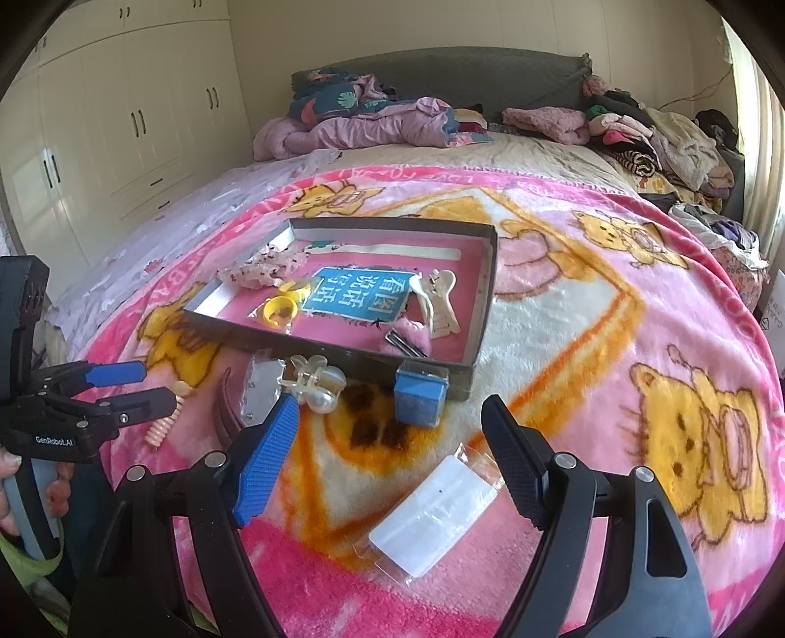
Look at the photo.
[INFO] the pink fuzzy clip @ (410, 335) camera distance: 22.0 centimeters
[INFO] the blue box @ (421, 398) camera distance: 17.5 centimeters
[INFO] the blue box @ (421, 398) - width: 3.2 centimeters
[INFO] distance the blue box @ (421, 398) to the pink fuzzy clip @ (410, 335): 5.8 centimeters
